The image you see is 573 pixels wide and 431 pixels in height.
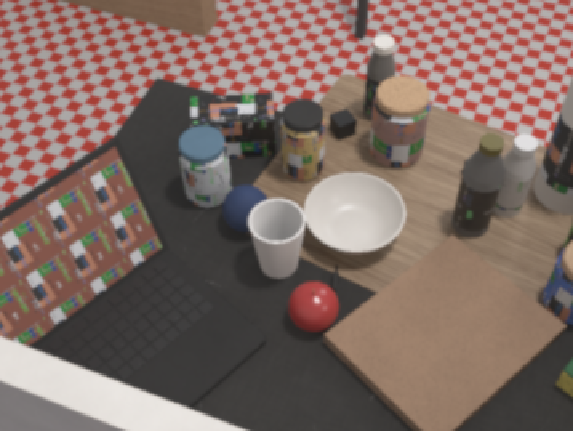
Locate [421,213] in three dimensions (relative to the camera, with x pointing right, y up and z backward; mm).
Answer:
(196, 2, -1134)

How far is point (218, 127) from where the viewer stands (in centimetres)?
115.5

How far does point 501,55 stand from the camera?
2750 mm

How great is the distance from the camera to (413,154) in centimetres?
116.9

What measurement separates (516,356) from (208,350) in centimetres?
38.4

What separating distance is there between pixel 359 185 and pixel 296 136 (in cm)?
11.7

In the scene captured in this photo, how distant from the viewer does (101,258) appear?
1021 mm

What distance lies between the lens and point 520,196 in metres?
1.090

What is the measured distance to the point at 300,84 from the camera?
267.8 cm

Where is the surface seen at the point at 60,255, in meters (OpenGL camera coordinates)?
(-0.283, -0.050, -0.979)

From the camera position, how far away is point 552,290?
3.270 ft

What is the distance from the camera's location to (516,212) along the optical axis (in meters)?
1.119

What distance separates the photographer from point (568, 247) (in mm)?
969

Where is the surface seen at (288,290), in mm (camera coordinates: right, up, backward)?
(3, -102, -1057)

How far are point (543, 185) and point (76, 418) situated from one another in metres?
0.896
